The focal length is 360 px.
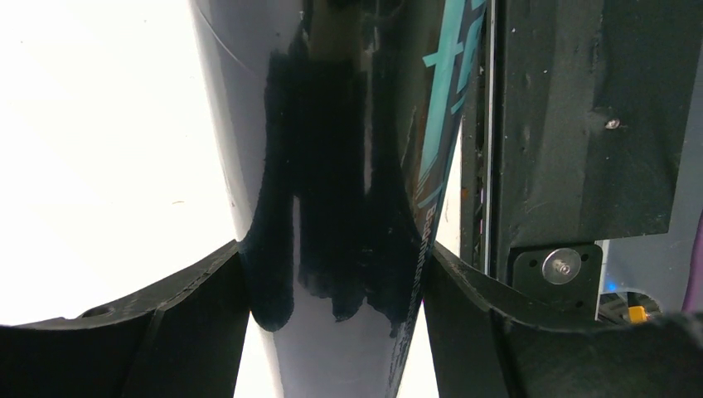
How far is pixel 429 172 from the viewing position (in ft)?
0.30

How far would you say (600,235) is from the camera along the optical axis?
0.899 ft

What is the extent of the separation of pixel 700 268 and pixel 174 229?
1.342 feet

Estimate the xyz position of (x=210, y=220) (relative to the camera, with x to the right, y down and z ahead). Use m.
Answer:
(-0.099, 0.012, 0.254)

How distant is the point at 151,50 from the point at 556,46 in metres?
0.26

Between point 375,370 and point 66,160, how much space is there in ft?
0.79

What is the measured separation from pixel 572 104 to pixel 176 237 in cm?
29.3

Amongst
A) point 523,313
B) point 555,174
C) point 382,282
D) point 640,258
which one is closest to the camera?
point 523,313

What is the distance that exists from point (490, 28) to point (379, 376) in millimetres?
219

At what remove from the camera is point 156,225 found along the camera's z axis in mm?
253

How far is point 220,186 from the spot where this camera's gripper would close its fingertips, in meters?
0.13

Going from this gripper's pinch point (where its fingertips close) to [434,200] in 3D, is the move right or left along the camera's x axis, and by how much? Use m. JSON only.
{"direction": "right", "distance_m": 0.029}

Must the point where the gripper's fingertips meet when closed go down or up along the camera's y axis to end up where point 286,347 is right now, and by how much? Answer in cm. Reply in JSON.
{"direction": "down", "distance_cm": 3.4}

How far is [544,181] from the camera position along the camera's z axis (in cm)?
25.9

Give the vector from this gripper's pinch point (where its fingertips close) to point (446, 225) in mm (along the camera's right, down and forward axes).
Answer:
(77, 0, 116)

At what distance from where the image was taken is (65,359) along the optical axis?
0.05 metres

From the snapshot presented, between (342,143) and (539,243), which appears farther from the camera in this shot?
(539,243)

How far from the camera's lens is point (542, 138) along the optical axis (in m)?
0.25

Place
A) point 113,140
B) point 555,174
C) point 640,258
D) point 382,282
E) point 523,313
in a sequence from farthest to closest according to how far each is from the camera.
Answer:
point 640,258 > point 555,174 > point 113,140 > point 382,282 > point 523,313

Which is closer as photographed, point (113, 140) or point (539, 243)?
point (113, 140)

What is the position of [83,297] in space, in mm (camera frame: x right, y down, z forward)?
(-199, 70, 265)

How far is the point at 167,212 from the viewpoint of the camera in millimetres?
251

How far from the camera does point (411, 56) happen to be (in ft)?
0.23

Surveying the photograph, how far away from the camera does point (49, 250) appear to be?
253 mm

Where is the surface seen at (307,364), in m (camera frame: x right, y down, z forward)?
(-0.015, 0.058, 0.128)

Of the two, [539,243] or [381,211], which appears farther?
[539,243]

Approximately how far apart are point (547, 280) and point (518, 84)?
0.488ft
